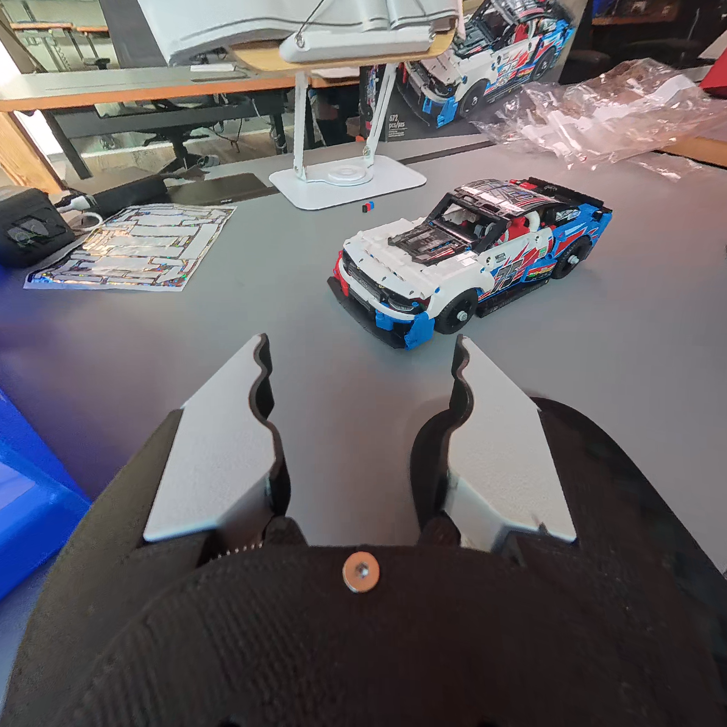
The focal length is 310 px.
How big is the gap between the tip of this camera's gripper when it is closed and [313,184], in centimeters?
43.3

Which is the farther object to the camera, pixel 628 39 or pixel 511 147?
pixel 628 39

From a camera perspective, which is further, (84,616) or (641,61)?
(641,61)

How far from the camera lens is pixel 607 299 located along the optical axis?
296mm

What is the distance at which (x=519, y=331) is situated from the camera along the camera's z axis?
26.8cm

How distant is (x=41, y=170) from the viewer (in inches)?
68.72

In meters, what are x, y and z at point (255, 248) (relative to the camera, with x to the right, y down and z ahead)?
(-0.129, -0.137, 0.363)

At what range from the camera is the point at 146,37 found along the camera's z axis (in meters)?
1.71

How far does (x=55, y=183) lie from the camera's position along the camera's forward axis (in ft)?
5.94

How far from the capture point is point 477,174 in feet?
1.70

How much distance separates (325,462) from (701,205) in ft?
2.06

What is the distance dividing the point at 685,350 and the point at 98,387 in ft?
1.53

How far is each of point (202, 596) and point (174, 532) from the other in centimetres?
1.7

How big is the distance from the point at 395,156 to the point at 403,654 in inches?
27.49

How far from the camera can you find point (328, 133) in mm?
2172

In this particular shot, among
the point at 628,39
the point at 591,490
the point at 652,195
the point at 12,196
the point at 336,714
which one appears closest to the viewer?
the point at 336,714

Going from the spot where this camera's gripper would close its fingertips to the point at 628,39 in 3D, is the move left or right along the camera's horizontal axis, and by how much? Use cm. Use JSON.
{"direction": "right", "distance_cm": 198.4}

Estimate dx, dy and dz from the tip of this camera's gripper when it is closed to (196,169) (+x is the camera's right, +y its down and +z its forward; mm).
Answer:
(-294, -327, 384)

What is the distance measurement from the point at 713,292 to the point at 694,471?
0.750 feet

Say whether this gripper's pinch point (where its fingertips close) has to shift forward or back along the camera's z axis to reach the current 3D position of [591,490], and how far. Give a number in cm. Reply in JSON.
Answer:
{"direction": "back", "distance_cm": 8.5}

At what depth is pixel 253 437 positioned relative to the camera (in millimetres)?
80

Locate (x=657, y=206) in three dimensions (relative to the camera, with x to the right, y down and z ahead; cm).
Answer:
(41.4, -22.0, 42.8)

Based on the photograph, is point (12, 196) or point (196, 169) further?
point (196, 169)

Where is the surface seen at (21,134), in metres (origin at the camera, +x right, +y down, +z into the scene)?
(-1.828, -1.223, 1.628)

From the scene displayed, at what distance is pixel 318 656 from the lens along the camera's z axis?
0.136 feet

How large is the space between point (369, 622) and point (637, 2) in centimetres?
392.8

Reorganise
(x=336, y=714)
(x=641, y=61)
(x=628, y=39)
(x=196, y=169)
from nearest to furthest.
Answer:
(x=336, y=714), (x=196, y=169), (x=641, y=61), (x=628, y=39)
